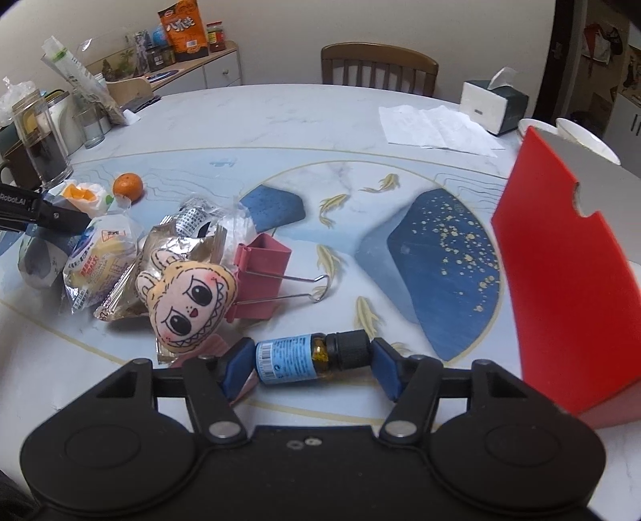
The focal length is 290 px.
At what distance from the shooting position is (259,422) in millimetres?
153

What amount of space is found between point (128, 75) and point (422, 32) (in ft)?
3.522

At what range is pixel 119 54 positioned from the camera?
62.2 centimetres

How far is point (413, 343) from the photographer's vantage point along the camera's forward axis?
0.601 feet

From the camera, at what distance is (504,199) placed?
0.742 ft

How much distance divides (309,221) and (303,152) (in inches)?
5.02

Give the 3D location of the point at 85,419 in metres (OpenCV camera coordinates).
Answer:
(-0.053, 0.034, 0.048)

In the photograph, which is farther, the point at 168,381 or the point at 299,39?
the point at 299,39

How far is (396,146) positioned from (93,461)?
1.306ft

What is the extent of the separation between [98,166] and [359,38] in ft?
3.403

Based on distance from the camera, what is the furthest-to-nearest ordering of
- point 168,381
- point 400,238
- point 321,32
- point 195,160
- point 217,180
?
point 321,32, point 195,160, point 217,180, point 400,238, point 168,381

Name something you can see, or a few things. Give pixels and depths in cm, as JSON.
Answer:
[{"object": "table", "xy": [280, 116], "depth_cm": 41.9}, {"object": "small bottle", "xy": [304, 357], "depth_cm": 13.6}]

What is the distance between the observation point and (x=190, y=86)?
750 mm

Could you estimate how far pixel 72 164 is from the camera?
0.403m

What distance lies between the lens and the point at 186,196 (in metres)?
0.293

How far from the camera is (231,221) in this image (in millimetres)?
211

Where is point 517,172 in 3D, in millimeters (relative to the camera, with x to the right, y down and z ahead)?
(172, -85, 199)

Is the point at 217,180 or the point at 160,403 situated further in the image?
the point at 217,180
